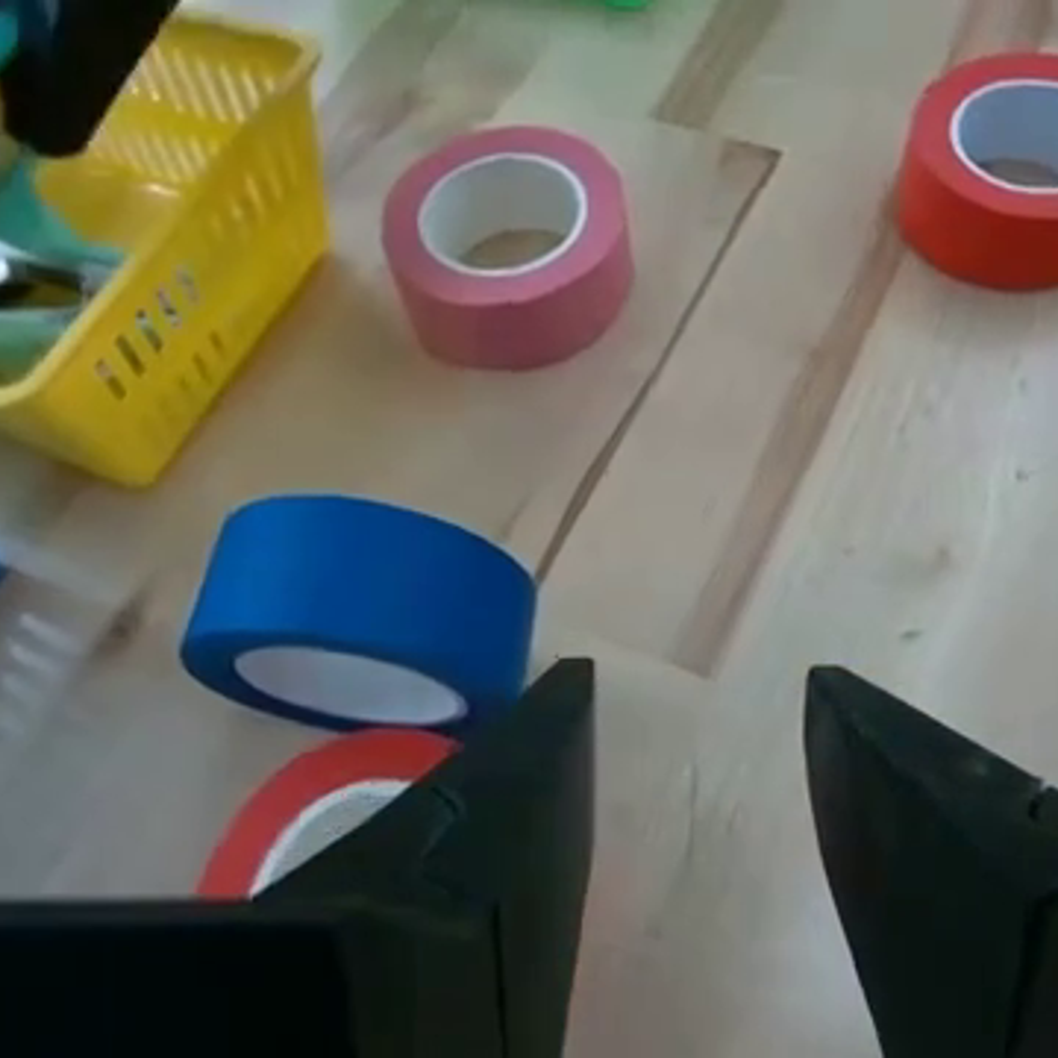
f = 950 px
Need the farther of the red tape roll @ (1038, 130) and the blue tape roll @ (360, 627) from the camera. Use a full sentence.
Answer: Of the two, the red tape roll @ (1038, 130) and the blue tape roll @ (360, 627), the farther is the red tape roll.
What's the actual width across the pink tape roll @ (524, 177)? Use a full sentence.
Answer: To fit around the pink tape roll @ (524, 177), the fingers should spread 5.8 centimeters.
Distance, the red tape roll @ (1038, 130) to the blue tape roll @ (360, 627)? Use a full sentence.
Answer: Between the red tape roll @ (1038, 130) and the blue tape roll @ (360, 627), the distance is 21.8 centimeters.
